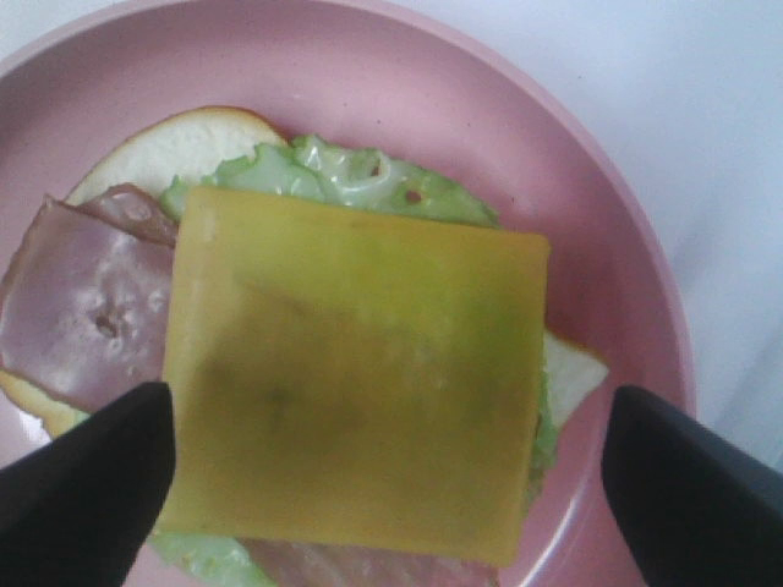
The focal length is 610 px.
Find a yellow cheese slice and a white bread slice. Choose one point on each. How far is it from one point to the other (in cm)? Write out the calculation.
Yellow cheese slice: pixel (351, 372), depth ≈ 13.7 cm
White bread slice: pixel (186, 146), depth ≈ 14.7 cm
Offset in the image plane ≈ 6.6 cm
Depth offset = 14.7 - 13.7 = 1.0 cm
Distance = √(offset in the image plane² + depth offset²) = √(6.6² + 1.0²) = 6.7 cm
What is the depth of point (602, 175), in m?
0.145
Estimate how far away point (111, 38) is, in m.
0.146
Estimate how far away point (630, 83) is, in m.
0.174
